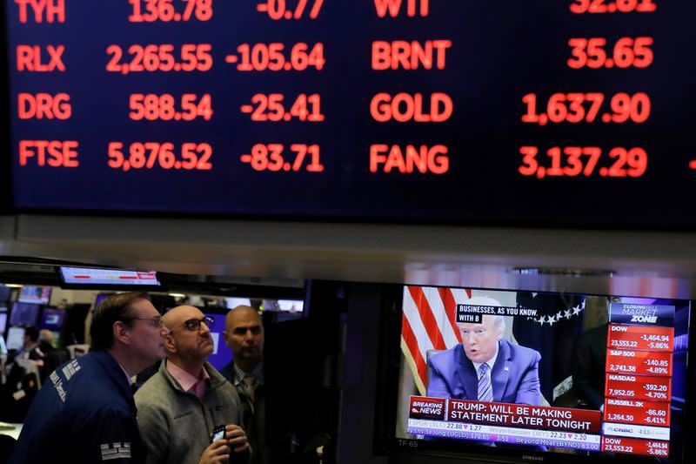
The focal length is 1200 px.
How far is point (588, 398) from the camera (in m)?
4.16
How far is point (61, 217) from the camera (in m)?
2.52
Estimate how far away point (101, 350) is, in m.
3.72
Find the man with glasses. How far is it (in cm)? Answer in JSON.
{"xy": [97, 390], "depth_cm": 347.8}
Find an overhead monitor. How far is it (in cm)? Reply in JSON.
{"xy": [538, 374], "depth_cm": 419.0}
